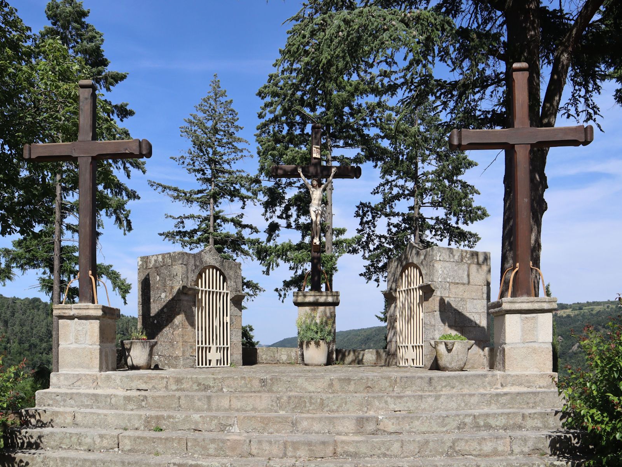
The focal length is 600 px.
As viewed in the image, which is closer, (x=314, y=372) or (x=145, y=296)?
(x=314, y=372)

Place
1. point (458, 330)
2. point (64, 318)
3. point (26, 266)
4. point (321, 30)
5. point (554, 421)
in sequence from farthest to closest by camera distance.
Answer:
point (26, 266) > point (321, 30) > point (458, 330) > point (64, 318) > point (554, 421)

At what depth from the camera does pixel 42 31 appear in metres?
22.0

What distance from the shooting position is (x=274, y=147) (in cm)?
2147

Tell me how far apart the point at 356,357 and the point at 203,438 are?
6708mm

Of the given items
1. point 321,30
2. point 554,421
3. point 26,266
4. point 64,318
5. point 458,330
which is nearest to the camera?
point 554,421

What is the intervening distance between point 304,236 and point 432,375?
1460cm

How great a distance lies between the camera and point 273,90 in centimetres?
2202

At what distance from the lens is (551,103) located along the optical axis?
11783 mm

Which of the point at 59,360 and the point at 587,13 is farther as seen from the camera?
the point at 587,13

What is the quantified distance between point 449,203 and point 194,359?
49.6ft

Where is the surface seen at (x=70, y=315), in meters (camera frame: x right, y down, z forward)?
(-3.19, 1.09, 8.01)

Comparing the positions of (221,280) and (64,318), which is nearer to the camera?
(64,318)

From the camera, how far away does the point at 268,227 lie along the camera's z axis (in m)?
22.4

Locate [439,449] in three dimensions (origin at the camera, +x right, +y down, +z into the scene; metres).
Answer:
(1.33, 2.25, 6.26)

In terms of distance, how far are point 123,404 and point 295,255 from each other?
1363 cm

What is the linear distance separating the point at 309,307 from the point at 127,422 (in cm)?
530

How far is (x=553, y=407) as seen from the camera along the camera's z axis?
716 centimetres

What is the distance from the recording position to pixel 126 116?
24069 millimetres

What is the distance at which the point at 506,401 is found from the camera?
713 centimetres

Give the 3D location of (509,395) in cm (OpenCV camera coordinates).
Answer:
(236, 193, 715)

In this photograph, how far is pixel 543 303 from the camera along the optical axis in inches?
296

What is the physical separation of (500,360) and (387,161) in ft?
52.8
